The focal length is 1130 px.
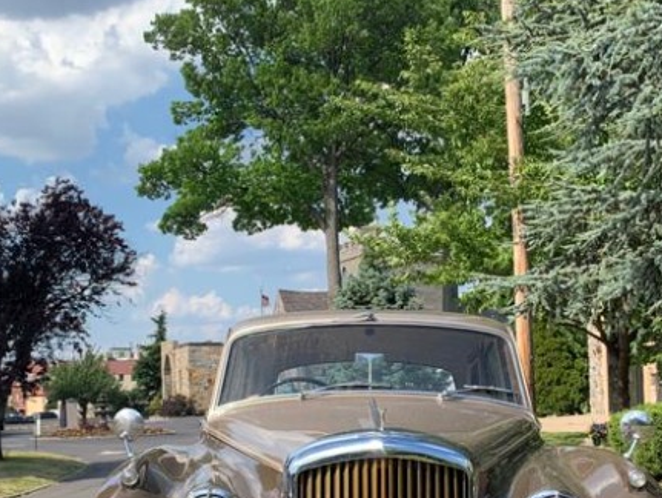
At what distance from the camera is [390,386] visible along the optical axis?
18.1ft

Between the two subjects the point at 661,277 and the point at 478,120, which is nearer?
the point at 661,277

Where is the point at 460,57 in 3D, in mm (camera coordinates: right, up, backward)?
(3599, 5273, -32131)

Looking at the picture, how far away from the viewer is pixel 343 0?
1388 inches

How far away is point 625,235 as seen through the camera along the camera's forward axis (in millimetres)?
11868

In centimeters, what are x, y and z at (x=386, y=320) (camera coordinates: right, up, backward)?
(29, -37, -584)

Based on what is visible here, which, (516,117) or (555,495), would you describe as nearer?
(555,495)

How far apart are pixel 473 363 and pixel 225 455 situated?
5.49 feet

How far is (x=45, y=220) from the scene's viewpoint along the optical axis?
27876 millimetres

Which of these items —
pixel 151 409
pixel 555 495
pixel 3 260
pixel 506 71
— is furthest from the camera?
pixel 151 409

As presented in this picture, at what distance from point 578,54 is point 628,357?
928cm

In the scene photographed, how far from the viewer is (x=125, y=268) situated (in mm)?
28550

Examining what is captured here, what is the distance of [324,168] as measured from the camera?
36647mm

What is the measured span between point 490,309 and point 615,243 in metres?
3.48

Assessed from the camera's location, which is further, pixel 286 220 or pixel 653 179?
pixel 286 220

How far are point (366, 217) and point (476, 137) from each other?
17.9m

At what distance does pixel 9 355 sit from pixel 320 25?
553 inches

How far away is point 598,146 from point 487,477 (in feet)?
26.2

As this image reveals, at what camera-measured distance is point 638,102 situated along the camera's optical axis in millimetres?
10039

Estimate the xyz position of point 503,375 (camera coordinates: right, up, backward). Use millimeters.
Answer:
(882, -650, -5737)

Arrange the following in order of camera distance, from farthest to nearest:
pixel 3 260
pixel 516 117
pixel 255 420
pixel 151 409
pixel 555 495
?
pixel 151 409, pixel 3 260, pixel 516 117, pixel 255 420, pixel 555 495

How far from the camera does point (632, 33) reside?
9.49 meters

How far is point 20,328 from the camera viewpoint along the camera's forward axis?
27769 millimetres
